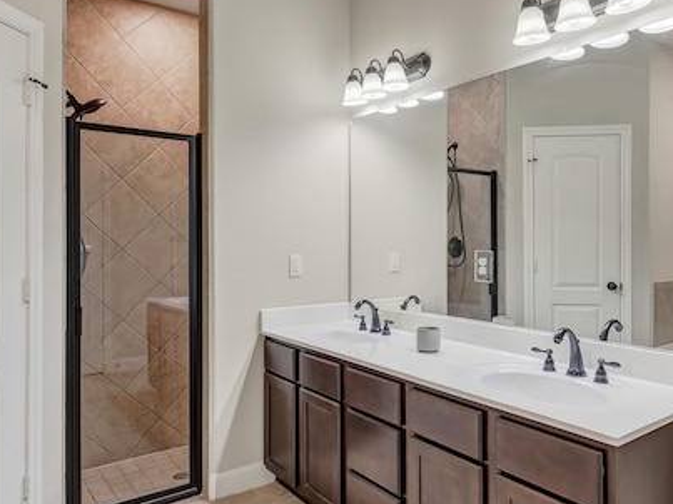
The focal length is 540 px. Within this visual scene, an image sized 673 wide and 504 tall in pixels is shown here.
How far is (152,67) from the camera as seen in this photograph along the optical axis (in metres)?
3.66

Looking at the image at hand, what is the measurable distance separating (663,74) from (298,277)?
2103 mm

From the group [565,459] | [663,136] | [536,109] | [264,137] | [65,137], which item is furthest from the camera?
[264,137]

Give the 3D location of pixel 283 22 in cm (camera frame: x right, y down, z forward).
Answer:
(-30, -133, 307)

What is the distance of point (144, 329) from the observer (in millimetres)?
2958

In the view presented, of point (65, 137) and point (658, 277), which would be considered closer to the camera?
point (658, 277)

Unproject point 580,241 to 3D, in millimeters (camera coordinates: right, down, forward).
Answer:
(970, -43, 2065)

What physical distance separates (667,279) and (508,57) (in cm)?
115

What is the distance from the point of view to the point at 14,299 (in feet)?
7.45

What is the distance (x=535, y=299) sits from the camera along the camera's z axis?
2239 mm

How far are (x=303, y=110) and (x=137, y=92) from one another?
3.97 ft

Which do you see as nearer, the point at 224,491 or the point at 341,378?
the point at 341,378

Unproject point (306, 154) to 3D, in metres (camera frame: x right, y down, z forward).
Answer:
(-0.17, -0.58, 3.19)

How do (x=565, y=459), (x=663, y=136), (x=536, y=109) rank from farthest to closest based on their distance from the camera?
(x=536, y=109) → (x=663, y=136) → (x=565, y=459)

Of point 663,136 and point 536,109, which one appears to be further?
point 536,109

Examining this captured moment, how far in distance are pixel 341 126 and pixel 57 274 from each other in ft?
5.71

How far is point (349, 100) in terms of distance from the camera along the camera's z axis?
3.11 metres

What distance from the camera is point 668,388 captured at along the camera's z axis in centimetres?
172

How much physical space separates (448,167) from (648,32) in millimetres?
1120

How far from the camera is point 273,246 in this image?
3082 mm

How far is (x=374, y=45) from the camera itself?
3.13 metres

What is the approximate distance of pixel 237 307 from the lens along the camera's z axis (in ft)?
9.77

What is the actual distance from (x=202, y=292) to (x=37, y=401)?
88cm
